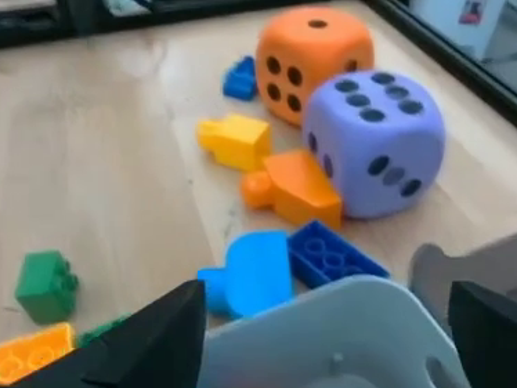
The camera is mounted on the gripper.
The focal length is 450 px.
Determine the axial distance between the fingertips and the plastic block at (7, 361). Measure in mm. 94 millimetres
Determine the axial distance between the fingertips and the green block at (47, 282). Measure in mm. 132 millimetres
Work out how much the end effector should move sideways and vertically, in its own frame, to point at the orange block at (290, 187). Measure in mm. left by 9 millimetres / down by 29 millimetres
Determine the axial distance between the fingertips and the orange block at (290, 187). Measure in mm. 203 millimetres
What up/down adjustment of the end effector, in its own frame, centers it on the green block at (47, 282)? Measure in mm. down by 66 millimetres
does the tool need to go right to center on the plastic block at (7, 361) no
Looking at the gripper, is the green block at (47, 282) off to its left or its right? left
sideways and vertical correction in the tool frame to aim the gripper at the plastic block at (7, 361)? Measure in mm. left by 156 millimetres / down by 92 millimetres
